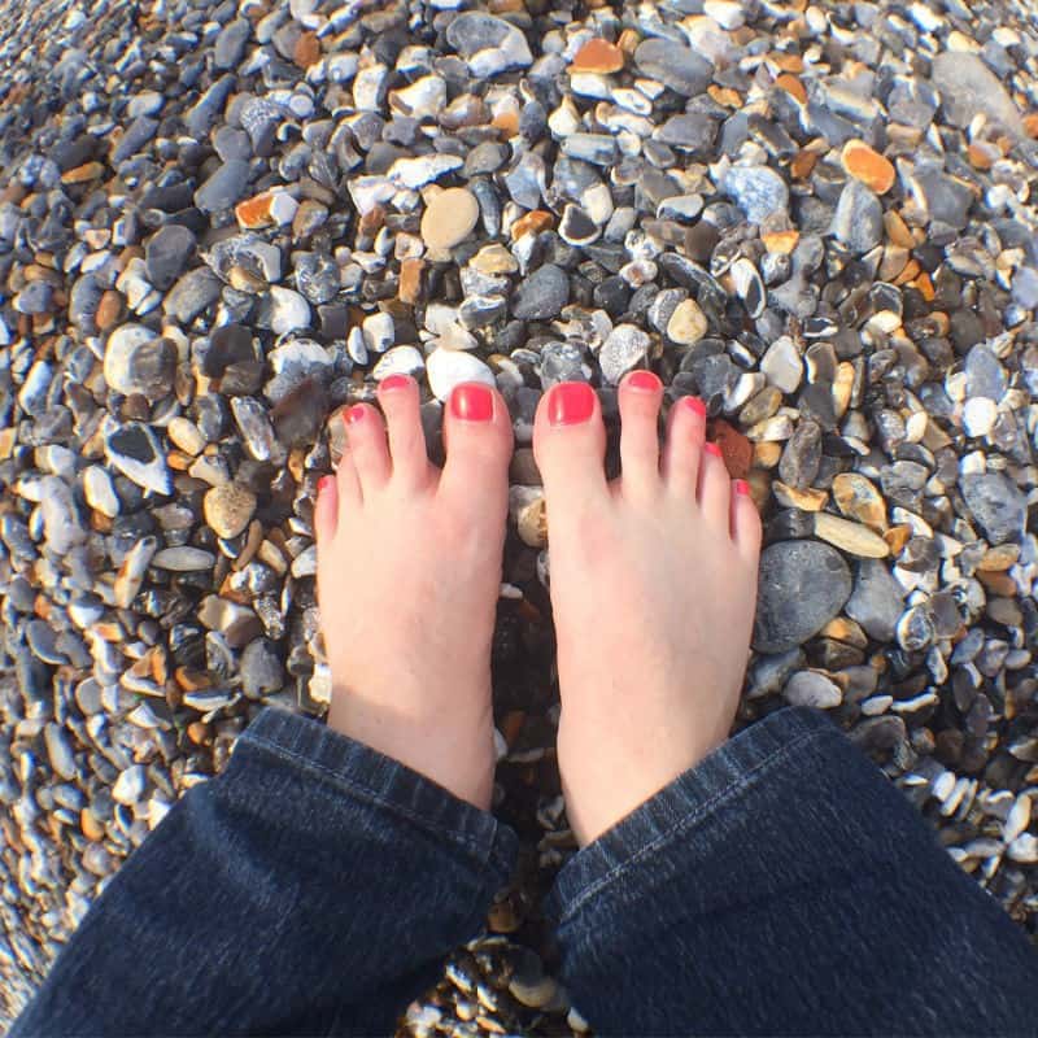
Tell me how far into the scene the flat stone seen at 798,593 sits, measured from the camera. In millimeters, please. 681mm
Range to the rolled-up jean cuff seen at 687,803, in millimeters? 617mm
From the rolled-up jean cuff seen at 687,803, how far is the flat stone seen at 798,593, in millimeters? 124mm
